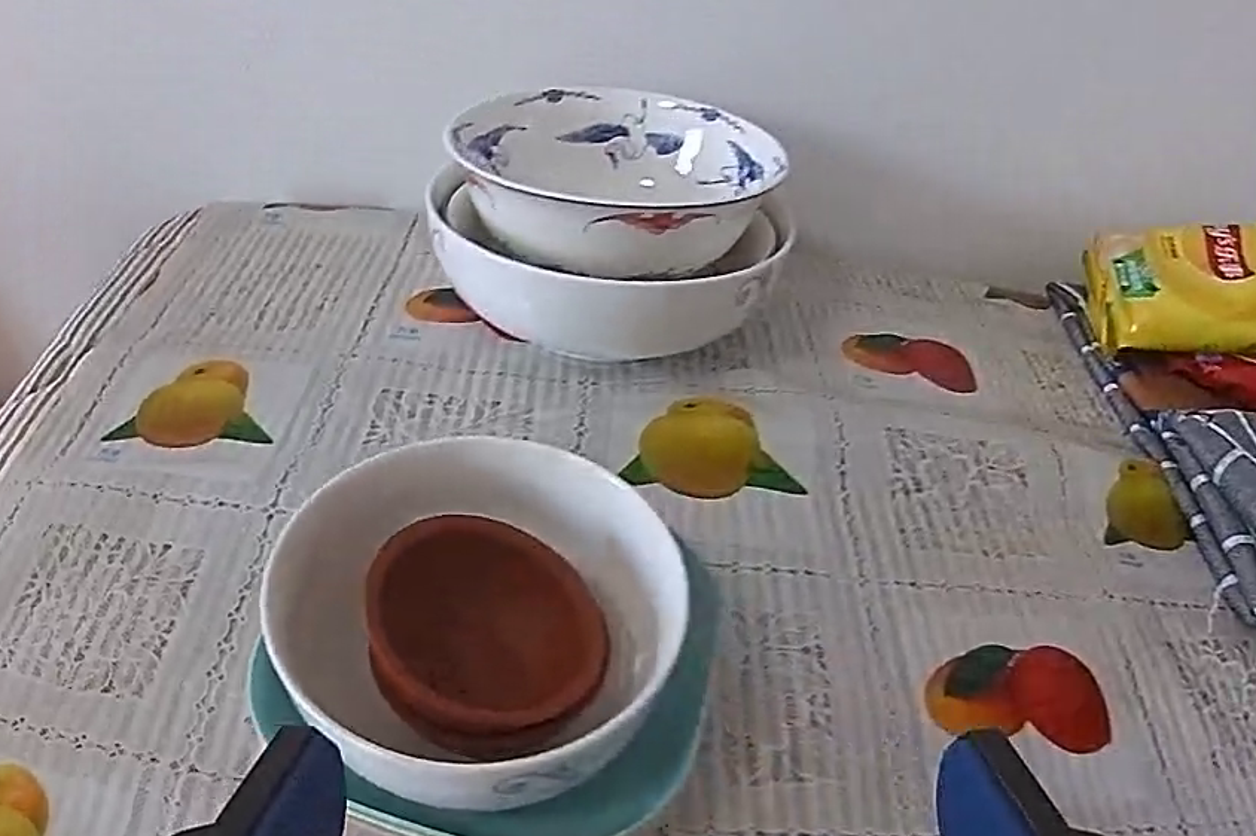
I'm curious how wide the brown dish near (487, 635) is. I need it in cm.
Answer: The brown dish near (487, 635): about 7.3 cm.
